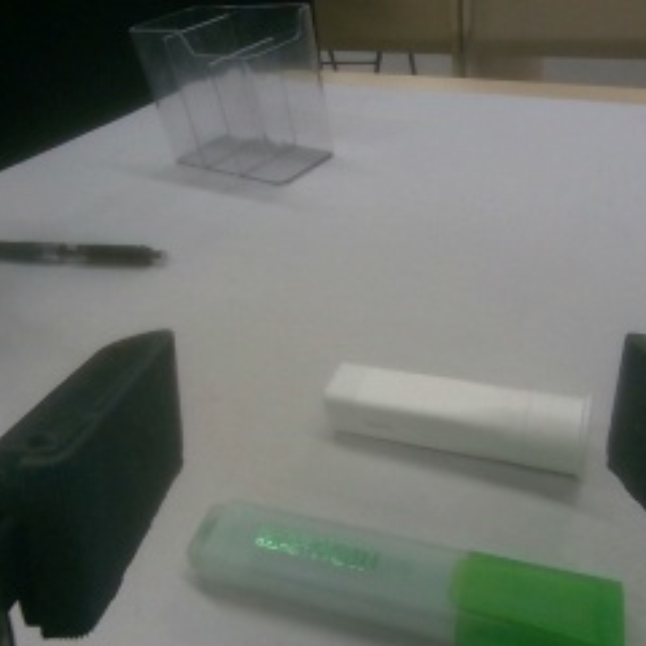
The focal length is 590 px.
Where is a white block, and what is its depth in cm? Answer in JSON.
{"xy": [456, 415], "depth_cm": 19.3}
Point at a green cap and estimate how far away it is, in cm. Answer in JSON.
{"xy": [539, 601], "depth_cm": 14.6}
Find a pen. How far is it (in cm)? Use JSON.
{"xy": [71, 251], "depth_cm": 36.5}
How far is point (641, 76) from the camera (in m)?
1.60
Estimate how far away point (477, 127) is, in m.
0.43
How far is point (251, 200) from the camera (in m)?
0.39
